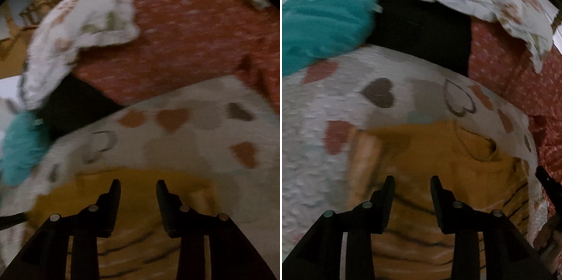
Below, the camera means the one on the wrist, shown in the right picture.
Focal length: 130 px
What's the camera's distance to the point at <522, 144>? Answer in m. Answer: 0.408 metres or so.
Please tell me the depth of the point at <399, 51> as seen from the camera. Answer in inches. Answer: That's 13.7 inches.
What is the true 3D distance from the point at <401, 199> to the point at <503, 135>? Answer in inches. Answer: It's about 14.0 inches.
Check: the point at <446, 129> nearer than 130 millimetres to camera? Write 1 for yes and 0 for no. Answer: 0
